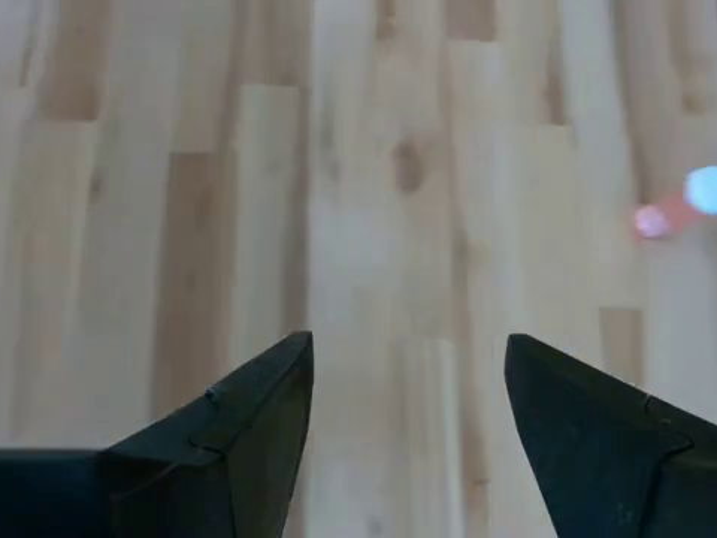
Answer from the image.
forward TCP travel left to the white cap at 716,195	168 mm
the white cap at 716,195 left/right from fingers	178 mm right
